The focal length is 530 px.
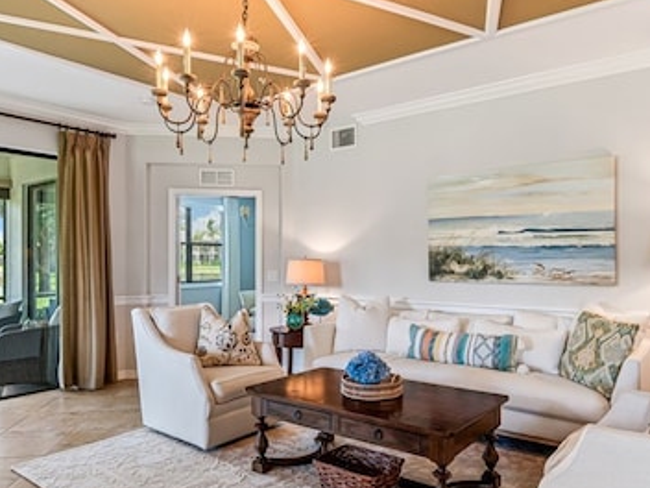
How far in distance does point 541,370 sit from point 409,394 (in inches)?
51.3

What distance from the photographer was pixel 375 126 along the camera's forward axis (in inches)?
218

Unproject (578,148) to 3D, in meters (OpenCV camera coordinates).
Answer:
(2.03, -0.76, 4.26)

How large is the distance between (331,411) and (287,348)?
2277mm

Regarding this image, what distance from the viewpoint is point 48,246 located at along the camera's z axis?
212 inches

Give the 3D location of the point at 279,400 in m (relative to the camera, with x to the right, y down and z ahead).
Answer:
(-0.26, 0.89, 2.99)

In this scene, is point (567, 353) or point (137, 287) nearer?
point (567, 353)

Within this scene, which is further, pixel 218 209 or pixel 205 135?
pixel 218 209

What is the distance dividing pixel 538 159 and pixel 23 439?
15.0 feet

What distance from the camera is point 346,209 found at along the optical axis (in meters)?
5.74

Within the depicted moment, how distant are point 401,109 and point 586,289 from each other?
7.84 ft

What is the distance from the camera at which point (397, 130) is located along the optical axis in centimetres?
536

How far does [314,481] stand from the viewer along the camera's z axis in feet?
9.98

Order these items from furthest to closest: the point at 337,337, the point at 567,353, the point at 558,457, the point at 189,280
the point at 189,280
the point at 337,337
the point at 567,353
the point at 558,457

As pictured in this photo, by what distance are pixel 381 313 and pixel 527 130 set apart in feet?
6.60

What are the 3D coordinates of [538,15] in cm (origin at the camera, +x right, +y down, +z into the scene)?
(132, -141, 331)

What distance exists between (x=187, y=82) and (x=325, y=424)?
1.85 m

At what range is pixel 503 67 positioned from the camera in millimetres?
4212

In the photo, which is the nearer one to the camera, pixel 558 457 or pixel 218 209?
pixel 558 457

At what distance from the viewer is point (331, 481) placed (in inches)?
113

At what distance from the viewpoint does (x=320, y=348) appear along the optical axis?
4.76 meters

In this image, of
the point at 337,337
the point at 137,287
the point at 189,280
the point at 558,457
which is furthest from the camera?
the point at 189,280

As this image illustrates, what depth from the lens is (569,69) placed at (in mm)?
4239
